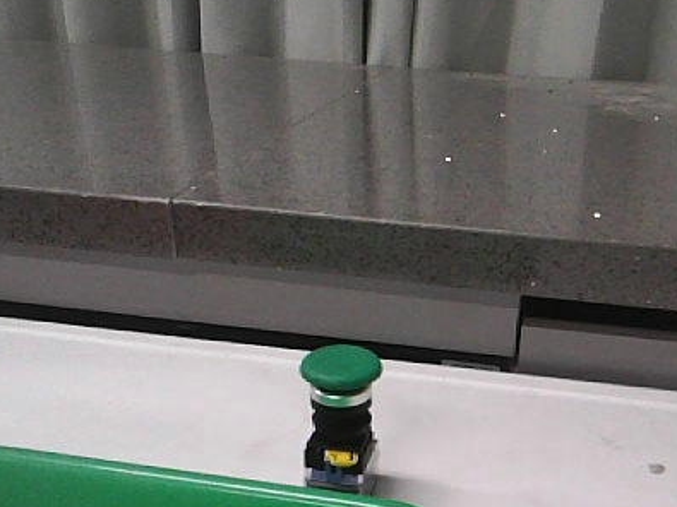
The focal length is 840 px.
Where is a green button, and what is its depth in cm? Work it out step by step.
Position in the image: (338, 369)
Endpoints: (300, 369), (381, 369)
Size in the image = 381 − 300 = 81 px
Actual size ≈ 3.7 cm
Distance = focal length × actual size ÷ size in the image = 840 × 3.7 ÷ 81 = 38.4 cm
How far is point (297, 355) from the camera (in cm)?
56.7
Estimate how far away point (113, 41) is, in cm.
112.3
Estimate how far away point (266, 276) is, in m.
0.557
